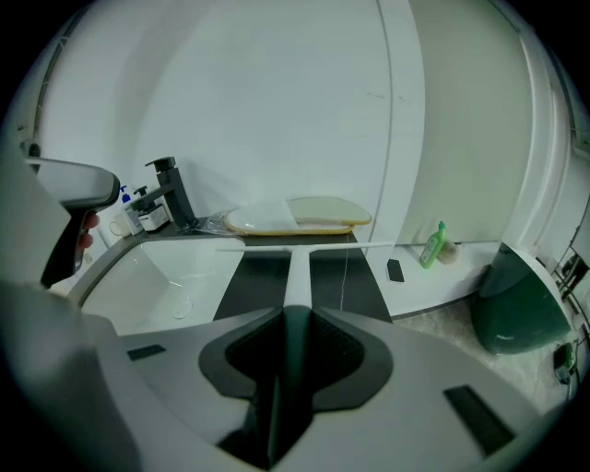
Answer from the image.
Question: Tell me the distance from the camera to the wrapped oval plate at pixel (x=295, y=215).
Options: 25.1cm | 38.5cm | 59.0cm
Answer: 25.1cm

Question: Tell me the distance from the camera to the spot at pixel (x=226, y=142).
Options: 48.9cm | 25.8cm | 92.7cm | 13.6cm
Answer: 25.8cm

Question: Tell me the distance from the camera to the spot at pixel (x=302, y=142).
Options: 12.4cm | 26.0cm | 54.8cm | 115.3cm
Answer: 26.0cm

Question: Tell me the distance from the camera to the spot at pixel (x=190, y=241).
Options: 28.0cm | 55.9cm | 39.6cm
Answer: 28.0cm

